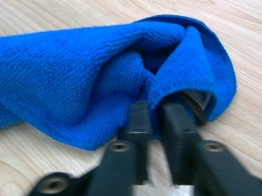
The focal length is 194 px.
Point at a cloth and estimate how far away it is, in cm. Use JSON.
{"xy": [84, 82], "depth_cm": 9.4}
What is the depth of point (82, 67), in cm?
9.1
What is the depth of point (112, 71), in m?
0.115
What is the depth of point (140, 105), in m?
0.094
